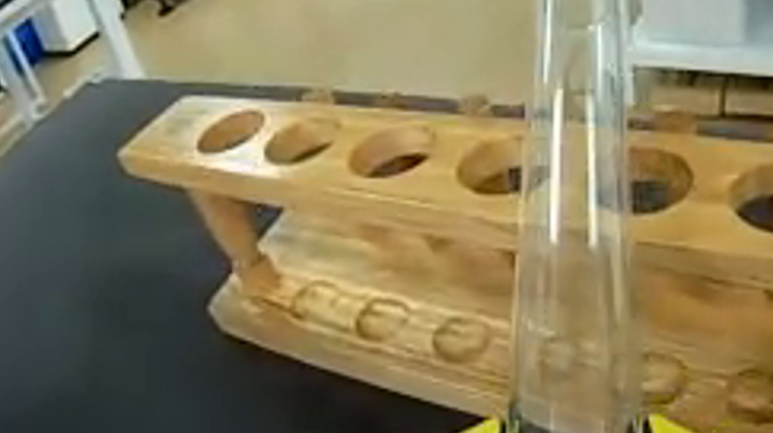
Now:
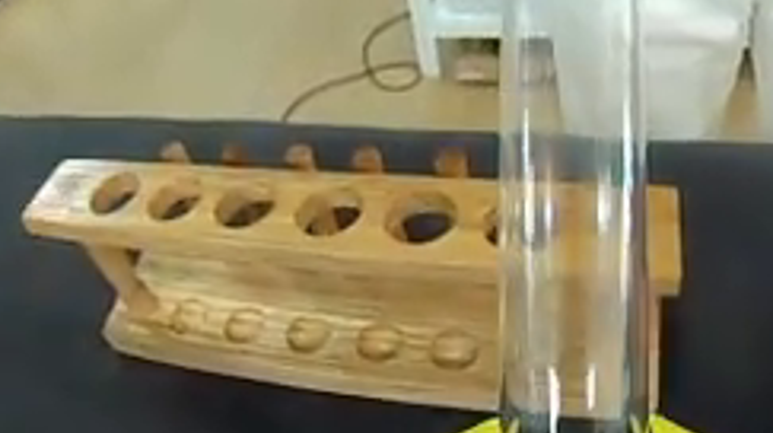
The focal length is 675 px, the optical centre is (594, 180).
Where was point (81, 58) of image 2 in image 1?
[266, 63]
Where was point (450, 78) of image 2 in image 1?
[646, 110]
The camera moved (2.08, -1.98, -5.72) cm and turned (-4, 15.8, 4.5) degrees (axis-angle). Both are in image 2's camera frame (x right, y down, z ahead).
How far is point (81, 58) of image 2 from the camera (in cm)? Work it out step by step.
Same point in image 1: (266, 63)
Lens distortion: too large to triangulate
Depth ≈ 187.0 cm
